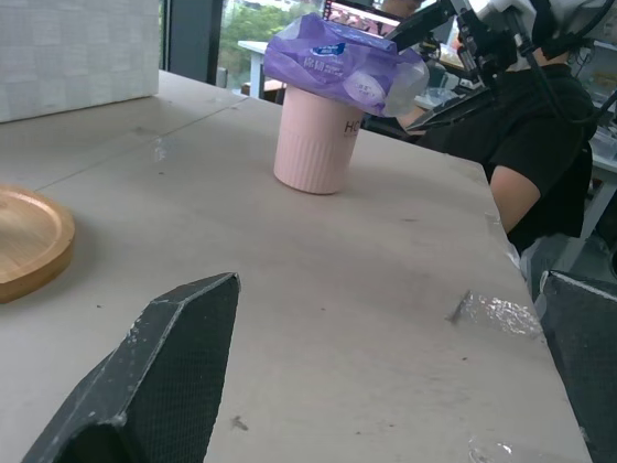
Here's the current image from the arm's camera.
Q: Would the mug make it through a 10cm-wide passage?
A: yep
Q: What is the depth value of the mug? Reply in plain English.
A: The camera is separated from the mug by 40.5cm.
